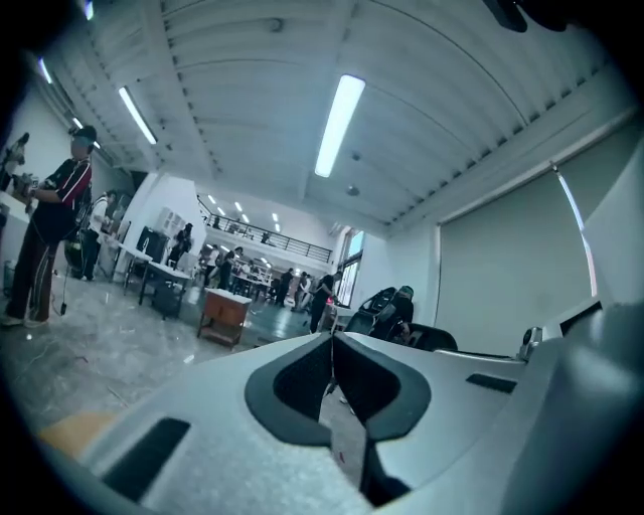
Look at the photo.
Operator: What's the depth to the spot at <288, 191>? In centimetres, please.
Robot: Approx. 288.2 centimetres
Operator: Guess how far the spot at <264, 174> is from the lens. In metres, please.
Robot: Approx. 2.511 metres
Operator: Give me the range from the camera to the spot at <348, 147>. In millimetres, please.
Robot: Approx. 1700 millimetres
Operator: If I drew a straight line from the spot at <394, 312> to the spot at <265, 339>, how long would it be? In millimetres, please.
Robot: Approx. 2017 millimetres
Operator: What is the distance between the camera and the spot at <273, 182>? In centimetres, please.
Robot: Approx. 269.2 centimetres
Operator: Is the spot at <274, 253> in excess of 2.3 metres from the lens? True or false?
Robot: True
